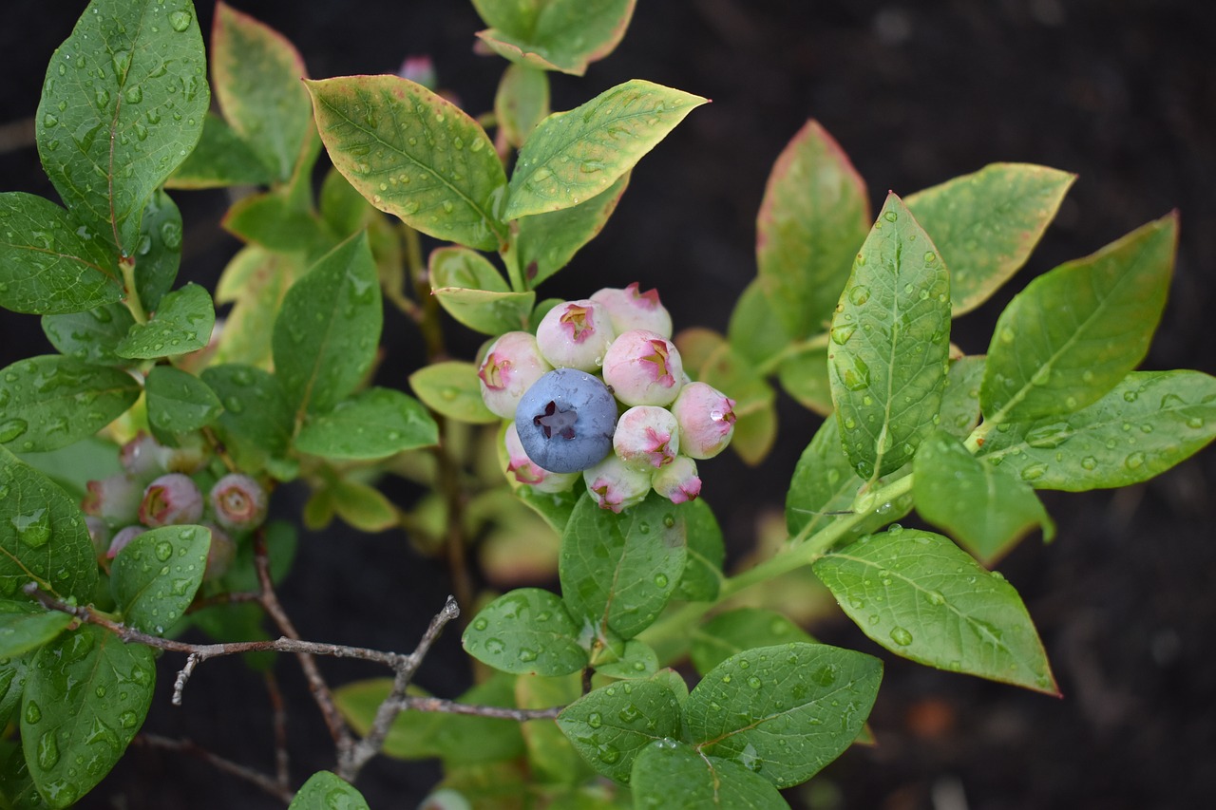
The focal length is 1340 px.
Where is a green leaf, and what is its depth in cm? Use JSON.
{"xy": [889, 345], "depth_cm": 17.9}
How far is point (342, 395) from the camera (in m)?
0.223
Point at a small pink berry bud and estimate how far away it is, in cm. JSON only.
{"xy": [509, 372], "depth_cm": 19.1}
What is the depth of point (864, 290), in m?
0.178
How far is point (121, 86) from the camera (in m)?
0.186
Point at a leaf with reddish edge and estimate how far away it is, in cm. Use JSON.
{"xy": [810, 229], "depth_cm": 24.8}
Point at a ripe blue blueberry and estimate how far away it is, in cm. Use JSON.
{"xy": [567, 421], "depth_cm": 17.9}
